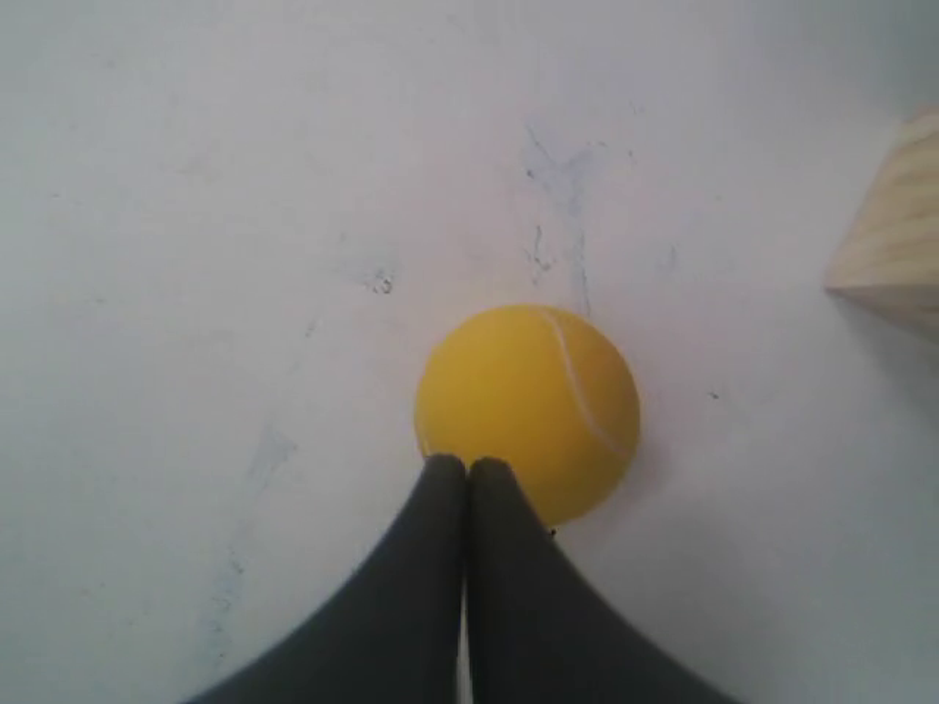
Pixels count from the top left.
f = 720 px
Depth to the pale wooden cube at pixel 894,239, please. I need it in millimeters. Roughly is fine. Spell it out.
One hundred ninety-eight millimetres
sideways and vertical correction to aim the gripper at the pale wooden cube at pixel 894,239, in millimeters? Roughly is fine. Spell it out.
One hundred seventeen millimetres right and twenty-four millimetres up
